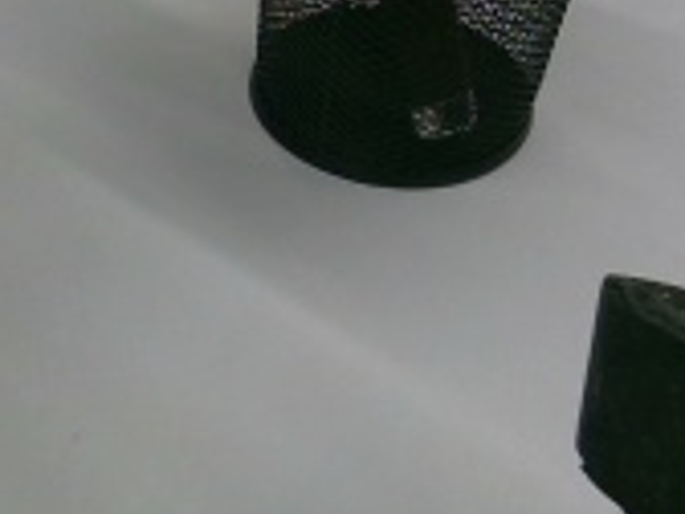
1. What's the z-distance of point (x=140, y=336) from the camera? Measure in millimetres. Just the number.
204
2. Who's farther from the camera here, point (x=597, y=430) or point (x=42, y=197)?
point (x=42, y=197)
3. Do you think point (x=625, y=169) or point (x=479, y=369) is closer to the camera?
point (x=479, y=369)
